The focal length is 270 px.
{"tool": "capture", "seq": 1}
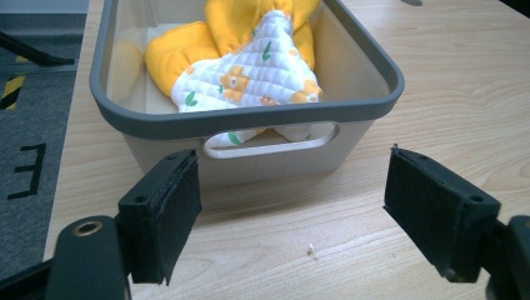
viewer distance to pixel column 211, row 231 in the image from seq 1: 19.4 centimetres.
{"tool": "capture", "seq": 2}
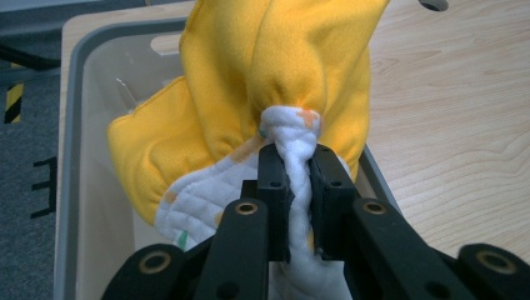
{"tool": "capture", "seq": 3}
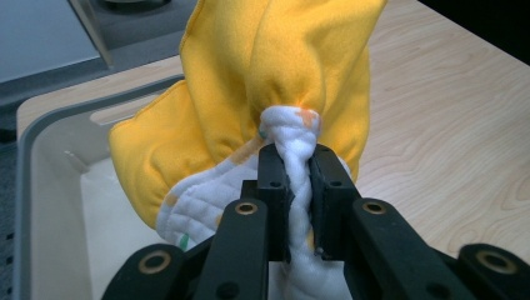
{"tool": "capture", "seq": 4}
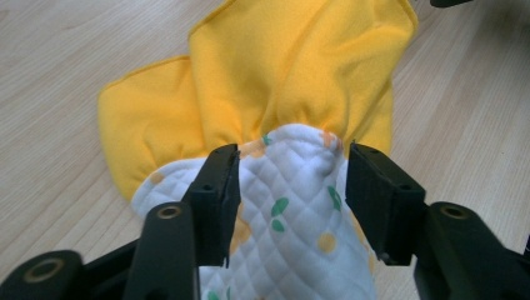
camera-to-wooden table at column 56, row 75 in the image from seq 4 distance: 19.8 centimetres.
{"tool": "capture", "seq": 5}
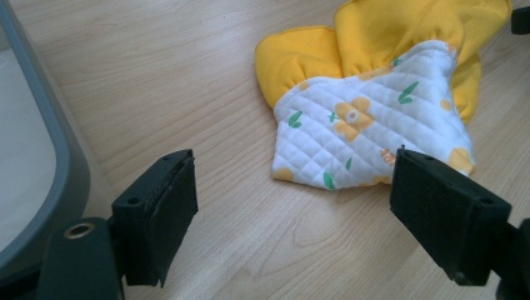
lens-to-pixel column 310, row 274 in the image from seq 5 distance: 16.3 centimetres.
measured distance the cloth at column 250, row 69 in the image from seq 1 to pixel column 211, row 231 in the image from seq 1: 12.9 centimetres.
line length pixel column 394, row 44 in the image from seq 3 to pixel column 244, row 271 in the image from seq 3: 56.8 centimetres.
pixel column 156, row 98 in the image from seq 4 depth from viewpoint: 18.0 centimetres.
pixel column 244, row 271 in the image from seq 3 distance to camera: 5.2 centimetres.
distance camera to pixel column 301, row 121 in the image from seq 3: 8.8 centimetres.
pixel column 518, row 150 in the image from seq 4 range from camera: 19.6 centimetres.
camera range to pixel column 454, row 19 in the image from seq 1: 49.2 centimetres.
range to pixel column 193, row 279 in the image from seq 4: 4.8 centimetres.
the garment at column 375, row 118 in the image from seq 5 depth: 16.8 centimetres.
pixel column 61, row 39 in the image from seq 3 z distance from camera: 120.2 centimetres.
